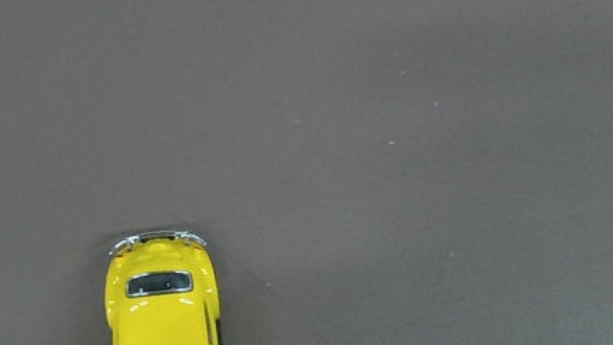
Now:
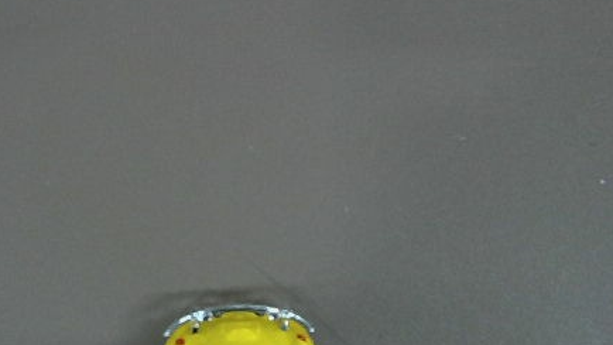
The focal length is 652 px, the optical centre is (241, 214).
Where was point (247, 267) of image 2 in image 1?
[163, 213]
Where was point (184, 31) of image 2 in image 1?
[112, 63]
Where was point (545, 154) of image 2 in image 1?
[356, 126]
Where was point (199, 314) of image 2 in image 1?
[131, 238]
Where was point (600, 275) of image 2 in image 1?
[399, 201]
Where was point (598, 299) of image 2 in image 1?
[399, 217]
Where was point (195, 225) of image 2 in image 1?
[127, 187]
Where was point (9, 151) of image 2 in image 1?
out of view
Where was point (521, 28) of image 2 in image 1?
[334, 46]
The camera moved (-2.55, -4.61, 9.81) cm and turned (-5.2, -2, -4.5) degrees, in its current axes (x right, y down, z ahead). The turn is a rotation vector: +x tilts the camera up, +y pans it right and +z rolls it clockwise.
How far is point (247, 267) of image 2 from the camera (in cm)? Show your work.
Same point in image 1: (163, 213)
Lens distortion: small
With the camera's turn undone = (163, 213) rotated by (5.2, 2, 4.5) degrees = (188, 149)
Shift in y = 149 - 267 = -118 px
Pixels from centre = 149 - 214 = -65 px
Depth = (focal length * move down - pixels from centre * move ahead) / shift = (652 * (-4.61) - (-65) * 9.81) / (-118) = (-3005.72 - (-637.65)) / (-118) = -2368.07 / (-118) = 20.1 cm
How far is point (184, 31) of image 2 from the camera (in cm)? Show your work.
Same point in image 1: (112, 63)
Lens distortion: small
With the camera's turn undone = (112, 63) rotated by (5.2, 2, 4.5) degrees = (147, -9)
Shift in y = -9 - 31 = -40 px
Pixels from centre = -9 - 214 = -223 px
Depth = (focal length * move down - pixels from centre * move ahead) / shift = (652 * (-4.61) - (-223) * 9.81) / (-40) = (-3005.72 - (-2187.63)) / (-40) = -818.09 / (-40) = 20.5 cm
